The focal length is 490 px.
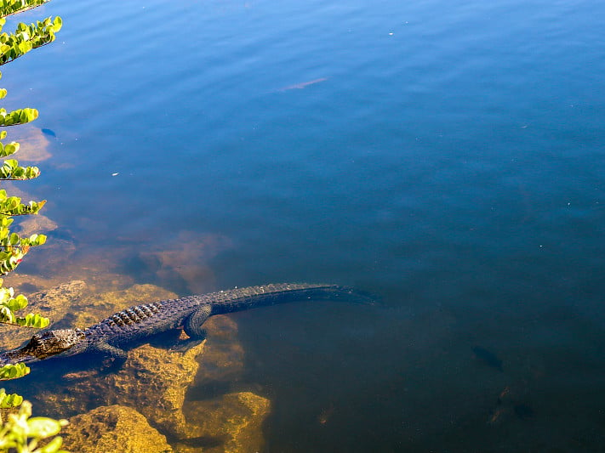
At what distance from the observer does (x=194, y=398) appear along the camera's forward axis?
248 inches

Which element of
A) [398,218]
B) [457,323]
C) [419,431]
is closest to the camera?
[419,431]

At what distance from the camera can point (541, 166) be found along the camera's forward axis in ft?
29.3

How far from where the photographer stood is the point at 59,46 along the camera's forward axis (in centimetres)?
1771

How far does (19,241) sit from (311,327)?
4.53 meters

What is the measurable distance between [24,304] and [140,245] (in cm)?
606

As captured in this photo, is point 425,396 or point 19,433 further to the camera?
point 425,396

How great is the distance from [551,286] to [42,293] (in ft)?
25.8

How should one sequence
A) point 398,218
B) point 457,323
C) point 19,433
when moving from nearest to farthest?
1. point 19,433
2. point 457,323
3. point 398,218

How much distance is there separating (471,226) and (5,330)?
24.9 ft

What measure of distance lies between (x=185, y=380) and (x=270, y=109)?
7.53m

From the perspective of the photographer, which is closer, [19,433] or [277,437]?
[19,433]

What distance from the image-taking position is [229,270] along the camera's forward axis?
27.5 ft

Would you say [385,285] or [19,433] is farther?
[385,285]

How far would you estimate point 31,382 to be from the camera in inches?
269

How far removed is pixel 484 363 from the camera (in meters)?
6.05

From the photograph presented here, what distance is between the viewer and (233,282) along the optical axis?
321 inches

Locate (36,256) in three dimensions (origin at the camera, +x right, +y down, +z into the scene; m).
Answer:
(-4.93, 0.55, 9.20)

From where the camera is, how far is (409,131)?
34.6 feet

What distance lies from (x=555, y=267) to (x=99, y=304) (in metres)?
7.11

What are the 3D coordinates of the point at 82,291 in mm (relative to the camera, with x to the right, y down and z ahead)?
(-3716, 1105, 8366)

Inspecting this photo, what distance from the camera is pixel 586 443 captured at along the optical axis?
4962mm

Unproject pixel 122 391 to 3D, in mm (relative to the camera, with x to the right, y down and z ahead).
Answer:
(-2358, 2169, 6511)
